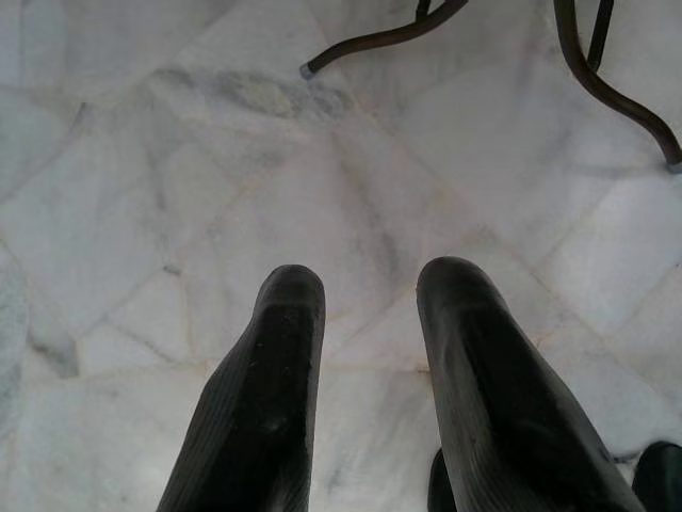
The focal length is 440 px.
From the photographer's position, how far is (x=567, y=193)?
2.334ft

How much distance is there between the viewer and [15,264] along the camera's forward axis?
797 mm

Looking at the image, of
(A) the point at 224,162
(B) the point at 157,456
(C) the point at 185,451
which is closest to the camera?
(C) the point at 185,451

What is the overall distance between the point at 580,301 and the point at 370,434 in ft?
1.27

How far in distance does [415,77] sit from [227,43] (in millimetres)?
381

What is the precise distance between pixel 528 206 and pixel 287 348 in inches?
28.55

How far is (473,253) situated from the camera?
2.302 ft

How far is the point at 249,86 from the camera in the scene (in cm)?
82.5

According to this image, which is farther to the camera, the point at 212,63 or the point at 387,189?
the point at 212,63

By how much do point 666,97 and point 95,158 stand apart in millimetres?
1049

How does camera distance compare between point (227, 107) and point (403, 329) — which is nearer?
point (403, 329)

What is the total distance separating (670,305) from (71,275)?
100.4 cm

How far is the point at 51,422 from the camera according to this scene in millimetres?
714

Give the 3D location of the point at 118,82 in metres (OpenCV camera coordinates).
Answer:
(-0.449, -0.340, 0.865)

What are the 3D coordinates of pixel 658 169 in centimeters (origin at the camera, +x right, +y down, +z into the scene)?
(52.6, -13.6, 70.6)

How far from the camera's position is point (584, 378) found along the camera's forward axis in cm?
63.8

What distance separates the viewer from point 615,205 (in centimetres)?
69.9

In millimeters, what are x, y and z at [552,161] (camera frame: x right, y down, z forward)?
(360, -153, 728)

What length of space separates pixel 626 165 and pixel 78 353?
3.224ft

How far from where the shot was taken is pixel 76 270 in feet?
2.54

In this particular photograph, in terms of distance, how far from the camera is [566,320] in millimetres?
662

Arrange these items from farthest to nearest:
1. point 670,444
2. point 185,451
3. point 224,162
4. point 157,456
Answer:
point 224,162 → point 157,456 → point 670,444 → point 185,451

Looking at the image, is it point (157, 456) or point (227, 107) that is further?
point (227, 107)
